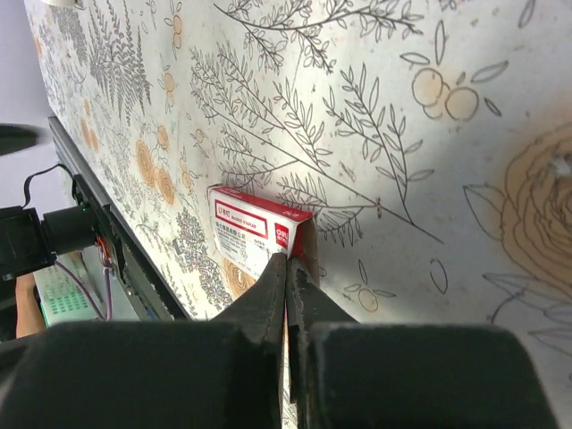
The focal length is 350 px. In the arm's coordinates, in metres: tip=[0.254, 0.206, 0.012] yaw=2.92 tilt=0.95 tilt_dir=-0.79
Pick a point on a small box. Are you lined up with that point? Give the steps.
Small box: pixel (253, 227)
Where the gripper would land, going straight down: (303, 255)
Error right in the image ≈ -0.019 m
Error up in the image ≈ 0.010 m
Image right, in the arm's axes = (cos(yaw), sin(yaw)) = (cos(2.92), sin(2.92)) = (-0.976, 0.220)
Image up, in the arm's axes = (-sin(yaw), cos(yaw)) = (-0.220, -0.976)
Move = error right · image right + error up · image up = -0.019 · (-0.976, 0.220) + 0.010 · (-0.220, -0.976) = (0.016, -0.014) m
Goal = tip + move = (0.254, 0.206) + (0.016, -0.014) = (0.270, 0.192) m
Length of the move = √(0.016² + (-0.014)²) = 0.021 m
Lined up (within 0.02 m)? 0.021 ≥ 0.02, so no
